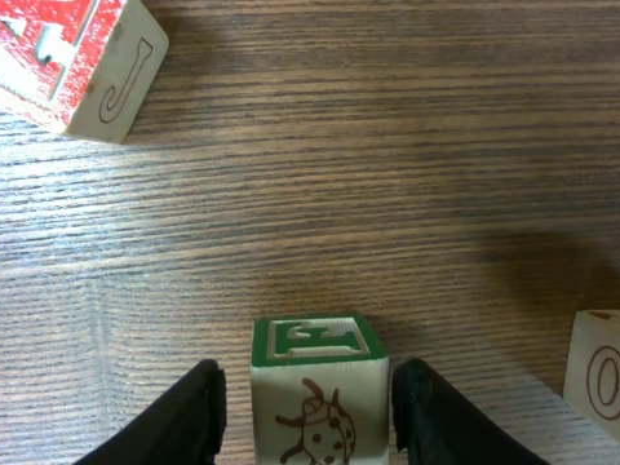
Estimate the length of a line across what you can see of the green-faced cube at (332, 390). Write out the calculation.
Physical size ≈ 2.8 cm
Opposite edges: (252, 390), (388, 390)
Apparent size = 388 − 252 = 136 px
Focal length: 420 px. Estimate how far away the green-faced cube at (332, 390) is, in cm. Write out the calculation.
Distance = focal length × physical size ÷ apparent size = 420 × 2.8 ÷ 136 = 8.6 cm
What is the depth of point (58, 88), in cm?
7.5
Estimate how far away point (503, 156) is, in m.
0.115
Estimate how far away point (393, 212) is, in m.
0.115
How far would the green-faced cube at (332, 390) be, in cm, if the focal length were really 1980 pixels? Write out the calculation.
Distance = focal length × physical size ÷ apparent size = 1980 × 2.8 ÷ 136 = 40.8 cm
